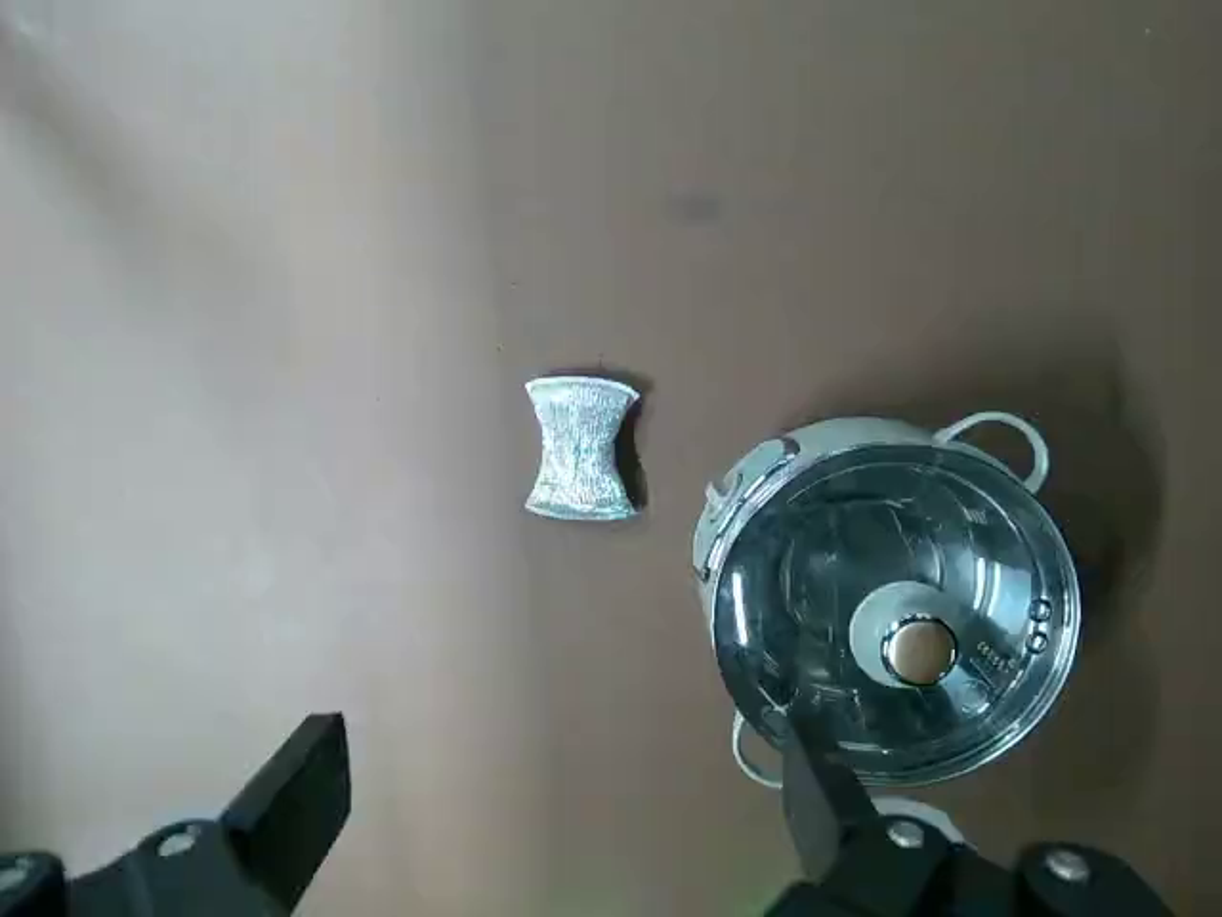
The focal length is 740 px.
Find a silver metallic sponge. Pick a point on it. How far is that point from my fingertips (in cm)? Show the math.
Where the fingertips would meet: at (572, 721), depth ~ 15.6 cm
Silver metallic sponge: at (579, 409), depth ~ 60.7 cm
Ahead = object depth - fingertip depth = 60.7 - 15.6 = 45.1 cm
Right of the fingertips ~ -1.9 cm
Down from the fingertips ~ -9.7 cm
Straight-line distance = sqrt(ahead**2 + right**2 + down**2) = sqrt(45.1**2 + (-1.9)**2 + (-9.7)**2) = 46.2 cm
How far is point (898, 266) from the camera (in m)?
0.582
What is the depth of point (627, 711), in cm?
65.6
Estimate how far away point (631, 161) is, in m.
0.589
